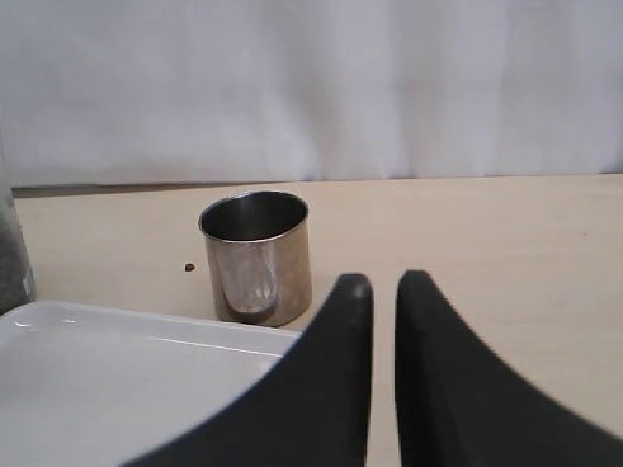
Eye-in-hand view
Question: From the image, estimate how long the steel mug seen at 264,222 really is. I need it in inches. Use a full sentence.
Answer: The estimate for the length of the steel mug seen at 264,222 is 4.3 inches.

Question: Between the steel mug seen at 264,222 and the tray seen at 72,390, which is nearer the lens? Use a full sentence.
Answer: Of the tray seen at 72,390 and the steel mug seen at 264,222, the one in front from the camera's view is the tray.

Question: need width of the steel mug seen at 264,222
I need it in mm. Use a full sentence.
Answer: A gripper closing on the steel mug seen at 264,222 needs an opening of about 74 millimeters.

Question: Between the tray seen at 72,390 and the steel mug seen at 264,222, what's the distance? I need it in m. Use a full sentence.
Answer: distance from the tray seen at 72,390 to the steel mug seen at 264,222 is roughly 0.183 meters

